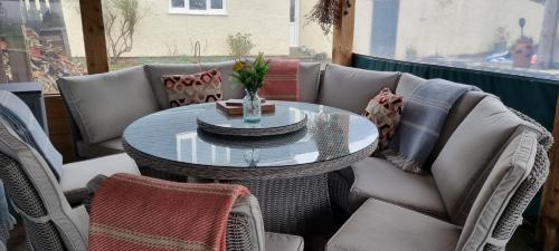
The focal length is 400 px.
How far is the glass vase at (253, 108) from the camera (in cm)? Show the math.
Endpoints: (252, 91), (252, 123)
True span ≈ 16.6 cm
Apparent span = 123 - 91 = 32 px
Depth = focal length * true span / apparent span = 400 * 16.6 / 32 = 207.5 cm
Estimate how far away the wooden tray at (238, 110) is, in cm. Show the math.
Endpoints: (216, 107), (274, 107)
True span ≈ 33.7 cm
Apparent span = 274 - 216 = 58 px
Depth = focal length * true span / apparent span = 400 * 33.7 / 58 = 232.4 cm
